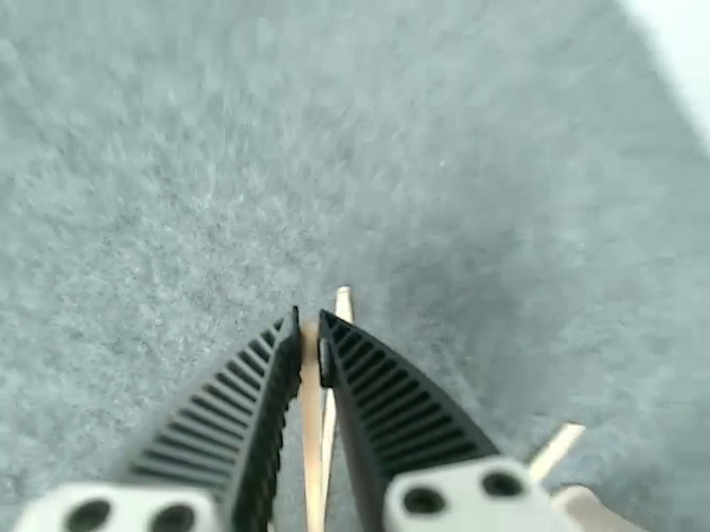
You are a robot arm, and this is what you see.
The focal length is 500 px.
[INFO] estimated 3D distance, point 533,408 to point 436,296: 92 millimeters.
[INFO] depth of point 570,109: 291 millimeters.
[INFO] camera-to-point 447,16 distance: 268 millimeters.
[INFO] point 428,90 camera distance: 269 millimeters.
